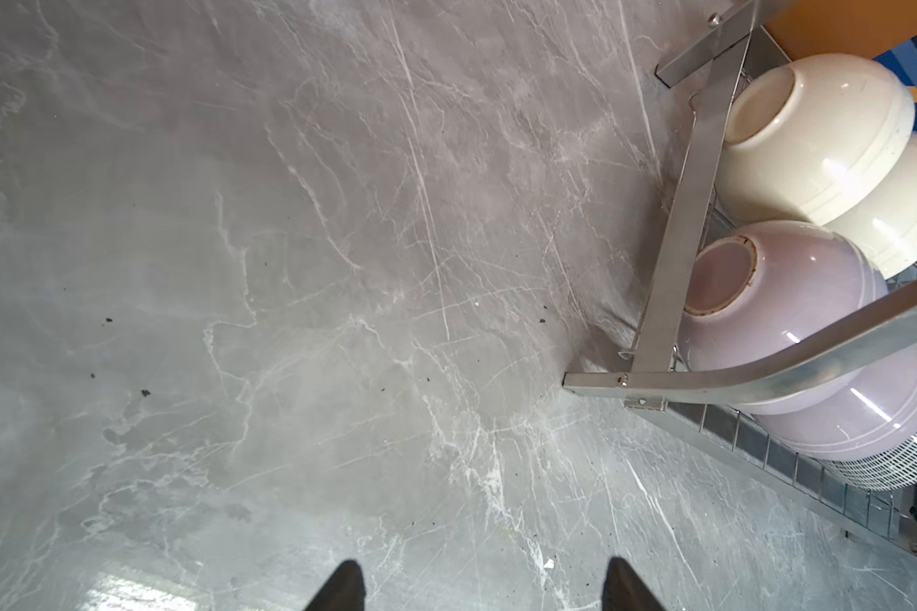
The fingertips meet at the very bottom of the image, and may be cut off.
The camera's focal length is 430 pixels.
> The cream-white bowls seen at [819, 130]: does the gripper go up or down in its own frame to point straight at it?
up
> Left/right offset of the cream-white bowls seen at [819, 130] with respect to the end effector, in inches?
right 8 inches
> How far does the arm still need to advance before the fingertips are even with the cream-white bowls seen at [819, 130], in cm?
22 centimetres
